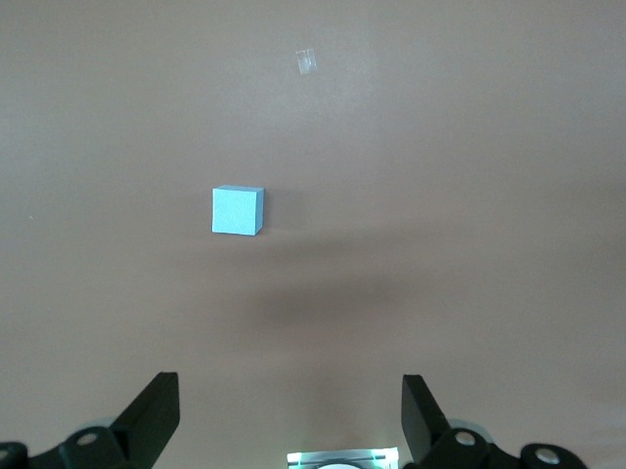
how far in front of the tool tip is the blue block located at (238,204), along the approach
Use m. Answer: roughly 0.352 metres
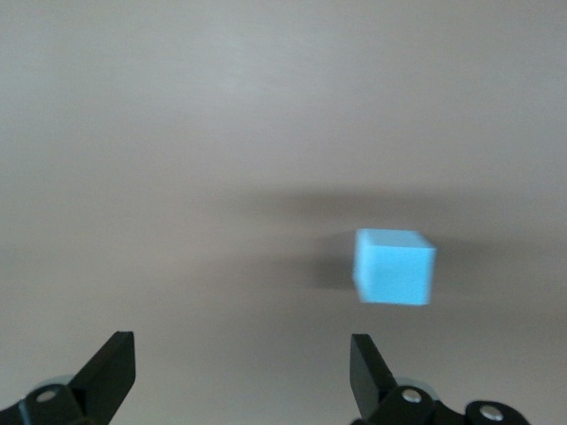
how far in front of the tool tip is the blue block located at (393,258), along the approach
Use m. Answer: roughly 0.186 metres
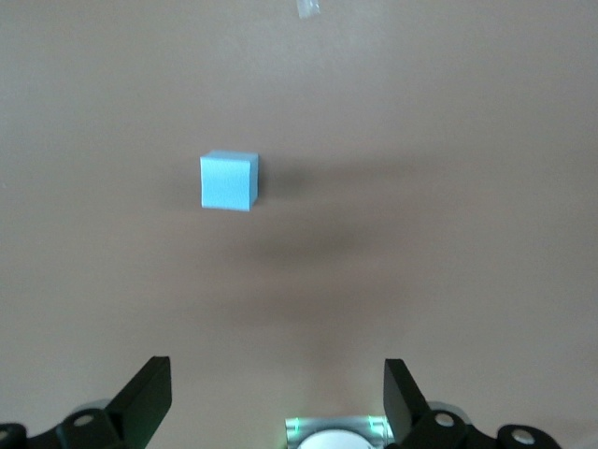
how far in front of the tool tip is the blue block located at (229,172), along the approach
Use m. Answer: roughly 0.272 metres
